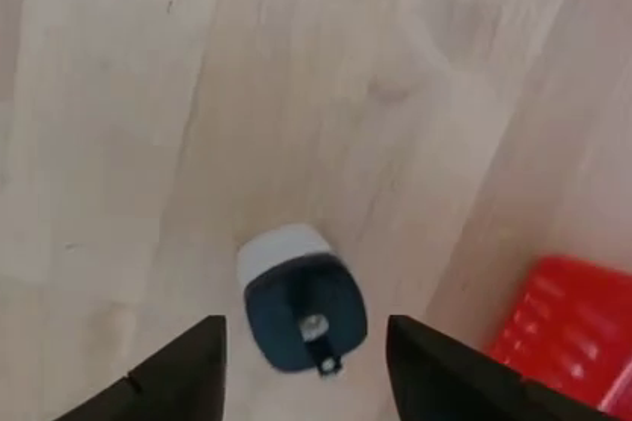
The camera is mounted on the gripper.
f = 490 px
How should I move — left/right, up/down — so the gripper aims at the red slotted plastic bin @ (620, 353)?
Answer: Move 2.9 inches right and 0.3 inches down.
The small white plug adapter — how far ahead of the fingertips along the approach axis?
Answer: 0.3 inches forward.
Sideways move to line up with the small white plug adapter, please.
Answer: Just about 0.1 inches left.
